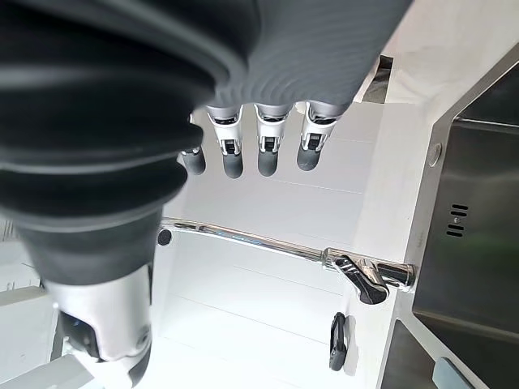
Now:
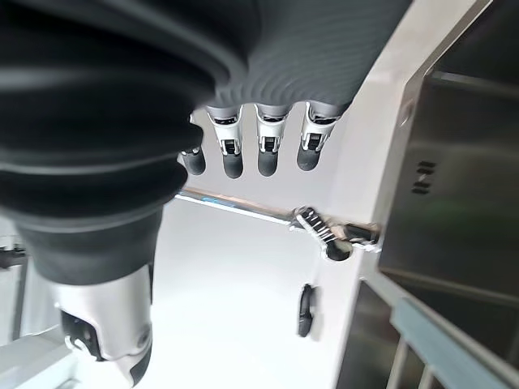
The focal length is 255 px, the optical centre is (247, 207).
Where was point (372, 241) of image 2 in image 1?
[406, 283]
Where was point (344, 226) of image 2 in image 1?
[377, 267]
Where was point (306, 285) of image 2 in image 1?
[339, 314]
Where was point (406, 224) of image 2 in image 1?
[442, 266]
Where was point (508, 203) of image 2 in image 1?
out of view
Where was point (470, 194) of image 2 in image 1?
[508, 237]
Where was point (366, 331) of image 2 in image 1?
[403, 373]
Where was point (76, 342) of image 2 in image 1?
on the gripper
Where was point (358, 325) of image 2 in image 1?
[394, 365]
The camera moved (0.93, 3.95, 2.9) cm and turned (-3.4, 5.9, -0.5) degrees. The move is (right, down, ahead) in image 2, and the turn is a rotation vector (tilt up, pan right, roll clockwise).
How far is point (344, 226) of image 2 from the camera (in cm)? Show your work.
Match in image 1: (377, 267)
Lens distortion: small
With the camera's turn undone = (377, 267) rotated by (3.4, -5.9, 0.5) degrees = (344, 250)
Shift in y = 250 - 226 = 24 px
Pixels from centre = 250 - 207 = 43 px
Depth = (focal length * move down - pixels from centre * move ahead) / shift = (255 * 3.95 - 43 * 2.9) / 24 = (1007.25 - 124.7) / 24 = 882.55 / 24 = 36.8 cm
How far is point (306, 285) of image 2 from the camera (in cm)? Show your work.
Match in image 1: (339, 314)
Lens distortion: small
With the camera's turn undone = (339, 314) rotated by (3.4, -5.9, 0.5) degrees = (308, 294)
Shift in y = 294 - 285 = 9 px, too small to triangulate
Depth by eye ~ 83.1 cm
